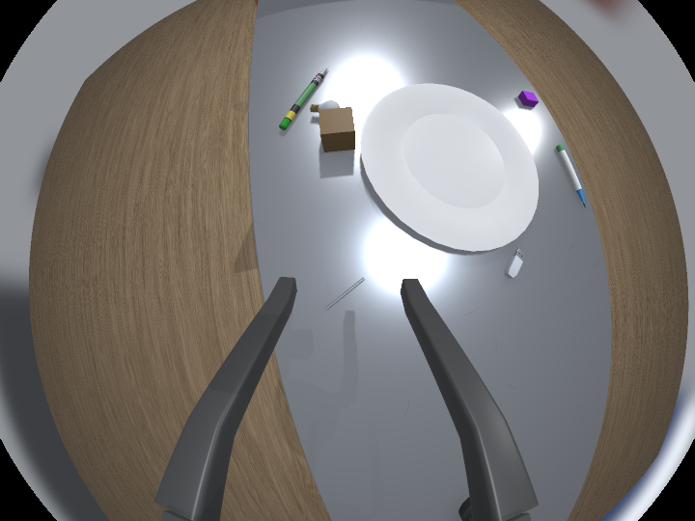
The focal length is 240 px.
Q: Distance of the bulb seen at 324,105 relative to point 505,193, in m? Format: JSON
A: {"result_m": 0.258}
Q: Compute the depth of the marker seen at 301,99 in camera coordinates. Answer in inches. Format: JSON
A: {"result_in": 11.1}
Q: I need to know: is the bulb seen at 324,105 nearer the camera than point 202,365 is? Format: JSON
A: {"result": true}
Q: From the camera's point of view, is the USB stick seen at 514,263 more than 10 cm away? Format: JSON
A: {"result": true}
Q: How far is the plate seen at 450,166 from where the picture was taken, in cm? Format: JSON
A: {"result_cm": 26.9}
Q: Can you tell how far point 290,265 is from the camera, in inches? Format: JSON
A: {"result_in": 10.4}
